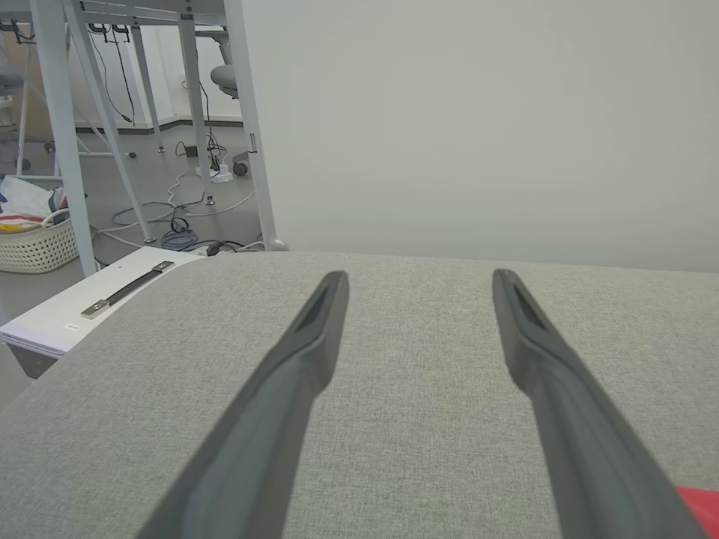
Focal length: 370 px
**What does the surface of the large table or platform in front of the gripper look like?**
It is a plain grey surface with a fine, speckled, fabric-like texture.

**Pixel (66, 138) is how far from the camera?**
89.3 cm.

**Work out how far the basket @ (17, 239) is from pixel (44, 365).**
58.8 cm.

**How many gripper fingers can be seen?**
Two gripper fingers can be seen.

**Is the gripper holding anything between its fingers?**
No, nothing is between them.

